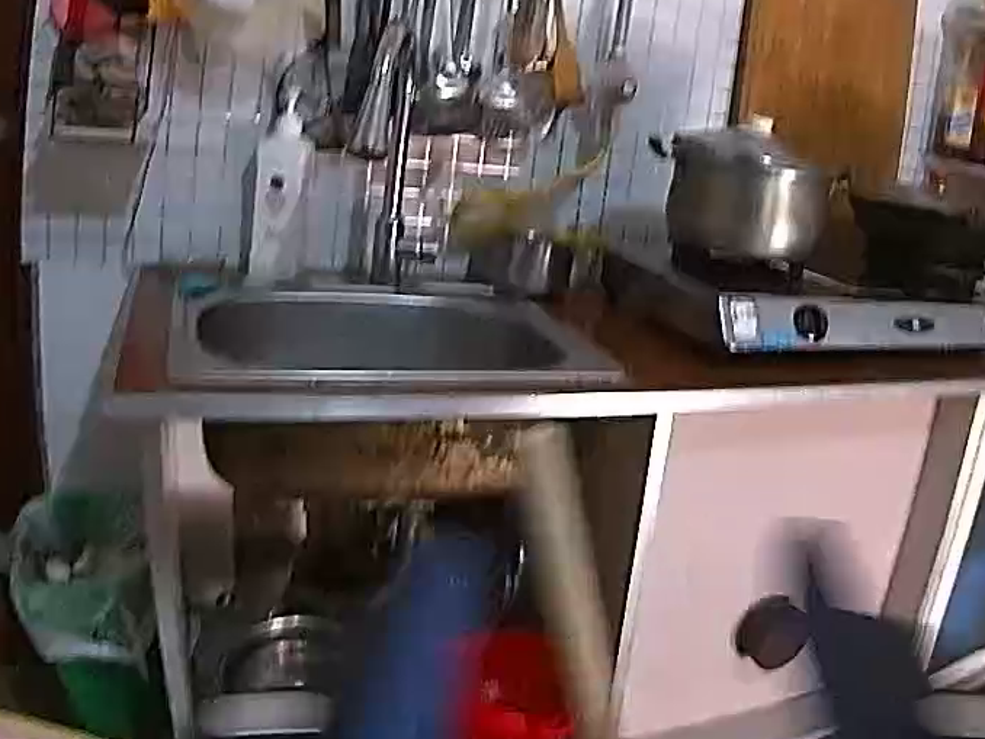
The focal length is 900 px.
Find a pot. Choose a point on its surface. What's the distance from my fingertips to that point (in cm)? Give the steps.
Where the fingertips would meet: at (618, 560), depth ≈ 13.1 cm
Pot: at (746, 198), depth ≈ 125.4 cm
Forward = object depth − fingertip depth = 125.4 − 13.1 = 112.3 cm
Right of the fingertips ≈ 17.8 cm
Down from the fingertips ≈ -21.6 cm
Total distance = √(forward² + right² + down²) = √(112.3² + 17.8² + (-21.6)²) = 115.7 cm
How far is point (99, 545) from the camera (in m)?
1.141
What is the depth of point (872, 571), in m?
1.412
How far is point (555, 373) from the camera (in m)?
1.018
